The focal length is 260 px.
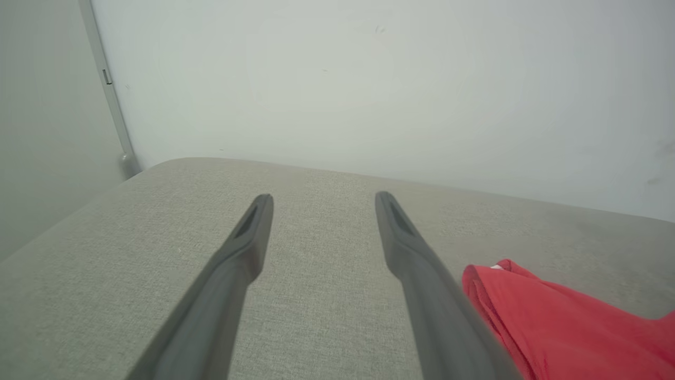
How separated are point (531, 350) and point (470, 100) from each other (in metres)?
0.523

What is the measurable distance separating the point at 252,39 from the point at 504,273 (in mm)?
629

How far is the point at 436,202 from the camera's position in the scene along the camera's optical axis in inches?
16.46

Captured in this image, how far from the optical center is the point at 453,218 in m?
0.377

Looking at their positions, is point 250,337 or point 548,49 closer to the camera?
point 250,337

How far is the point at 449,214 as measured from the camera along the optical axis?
384 millimetres

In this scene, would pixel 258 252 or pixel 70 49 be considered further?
pixel 70 49

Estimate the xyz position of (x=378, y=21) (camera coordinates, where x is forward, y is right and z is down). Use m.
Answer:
(0.528, 0.088, -0.331)

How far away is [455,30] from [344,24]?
0.230m

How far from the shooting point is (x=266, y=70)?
0.602m

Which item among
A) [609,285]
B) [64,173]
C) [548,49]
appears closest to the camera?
[609,285]

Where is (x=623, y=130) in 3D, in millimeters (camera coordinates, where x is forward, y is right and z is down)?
(564, 671, -120)

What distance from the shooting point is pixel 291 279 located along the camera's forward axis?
259mm

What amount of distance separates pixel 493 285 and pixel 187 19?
2.434ft

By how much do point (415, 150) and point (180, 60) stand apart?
615 mm

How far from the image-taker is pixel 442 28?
0.520 metres

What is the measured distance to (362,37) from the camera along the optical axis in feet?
1.791

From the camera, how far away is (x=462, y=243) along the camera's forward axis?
327 millimetres

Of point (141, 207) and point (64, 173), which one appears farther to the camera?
point (64, 173)

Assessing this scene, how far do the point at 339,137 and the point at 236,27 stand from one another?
1.104 feet

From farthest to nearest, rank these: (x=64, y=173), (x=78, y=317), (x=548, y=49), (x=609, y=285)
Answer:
1. (x=64, y=173)
2. (x=548, y=49)
3. (x=609, y=285)
4. (x=78, y=317)

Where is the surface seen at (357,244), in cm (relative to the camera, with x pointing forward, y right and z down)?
(30.9, 2.6, 7.5)

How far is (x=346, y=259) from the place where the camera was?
0.940ft
